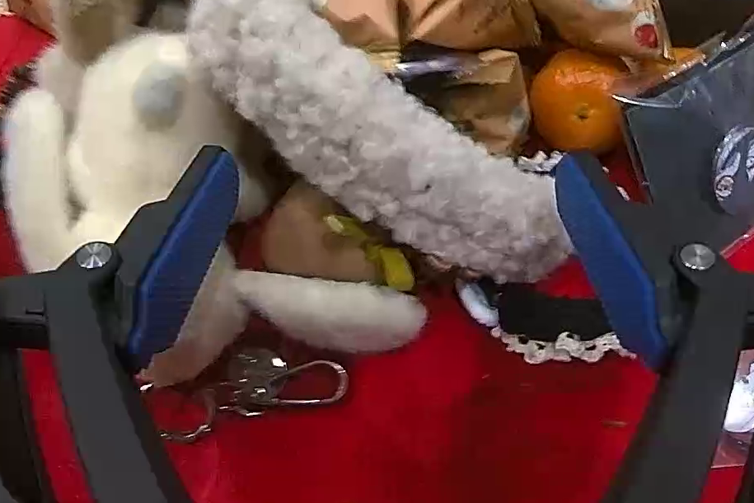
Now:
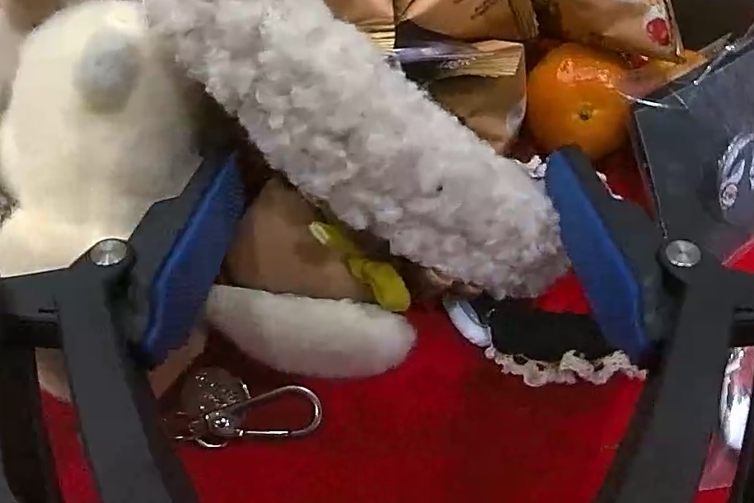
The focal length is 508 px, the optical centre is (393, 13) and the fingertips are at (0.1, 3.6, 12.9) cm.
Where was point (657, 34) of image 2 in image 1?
[645, 38]
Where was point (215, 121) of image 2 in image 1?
[250, 134]
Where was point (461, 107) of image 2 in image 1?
[467, 111]
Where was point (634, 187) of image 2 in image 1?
[633, 181]
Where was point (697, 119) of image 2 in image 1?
[690, 115]
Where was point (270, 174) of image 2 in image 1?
[295, 176]
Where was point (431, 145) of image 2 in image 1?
[419, 150]
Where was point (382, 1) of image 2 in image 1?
[388, 25]
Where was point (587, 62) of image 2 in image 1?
[585, 66]
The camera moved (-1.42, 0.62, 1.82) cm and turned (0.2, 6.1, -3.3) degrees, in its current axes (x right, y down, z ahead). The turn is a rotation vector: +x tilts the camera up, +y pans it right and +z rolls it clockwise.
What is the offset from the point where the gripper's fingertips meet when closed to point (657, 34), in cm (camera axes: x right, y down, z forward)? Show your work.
Same point in image 1: (645, 38)
Lens distortion: large, but it has little effect on this depth
Corrected for the turn = (645, 38) rotated by (-0.2, -6.1, 3.3) degrees = (579, 51)
Parallax in x = 579 − 657 = -78 px
Pixels from centre = 579 − 393 = 186 px
Depth = (focal length × move right − pixels from centre × move ahead) / parallax = (508 × (-1.42) − 186 × 1.82) / (-78) = (-721.36 − 338.52) / (-78) = -1059.88 / (-78) = 13.6 cm
Right of the camera ≈ 7.8 cm
Down from the camera ≈ 0.6 cm
Offset = (right, down, depth) − fingertips = (7.8, 0.6, 13.6) − (0.1, 3.6, 12.9) = (7.7, -3.0, 0.7) cm
Between the fingers? no
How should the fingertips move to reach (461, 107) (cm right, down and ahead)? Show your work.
Same point in image 1: (467, 111)
Lens distortion: small
Corrected for the turn = (467, 111) rotated by (-0.2, -6.1, 3.3) degrees = (407, 114)
Parallax in x = 407 − 461 = -54 px
Pixels from centre = 407 − 393 = 14 px
Depth = (focal length × move right − pixels from centre × move ahead) / parallax = (508 × (-1.42) − 14 × 1.82) / (-54) = (-721.36 − 25.48) / (-54) = -746.84 / (-54) = 13.8 cm
Right of the camera = (x − centre x) × depth / focal length = (461 − 393) × 13.8 / 508 = 1.8 cm
Down from the camera = (y − centre y) × depth / focal length = (107 − 13) × 13.8 / 508 = 2.6 cm
Offset = (right, down, depth) − fingertips = (1.8, 2.6, 13.8) − (0.1, 3.6, 12.9) = (1.7, -1.0, 0.9) cm
Between the fingers? maybe
